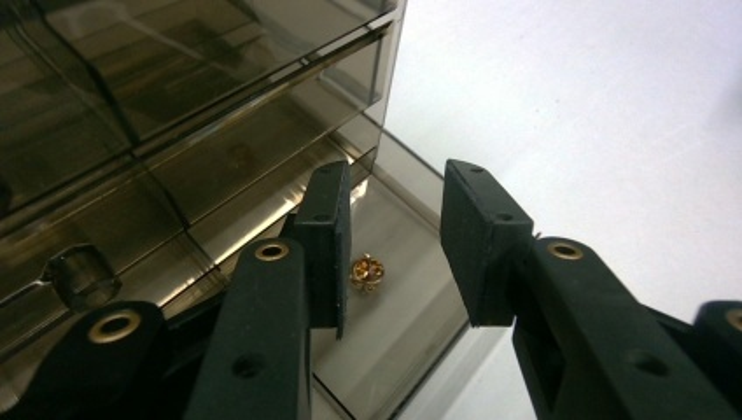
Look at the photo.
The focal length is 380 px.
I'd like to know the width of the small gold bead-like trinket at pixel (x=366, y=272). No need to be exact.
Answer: A gripper closing on the small gold bead-like trinket at pixel (x=366, y=272) needs an opening of about 12 millimeters.
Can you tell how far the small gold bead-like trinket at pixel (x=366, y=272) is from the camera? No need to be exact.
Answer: Measured from the camera, the small gold bead-like trinket at pixel (x=366, y=272) is 134 millimeters away.
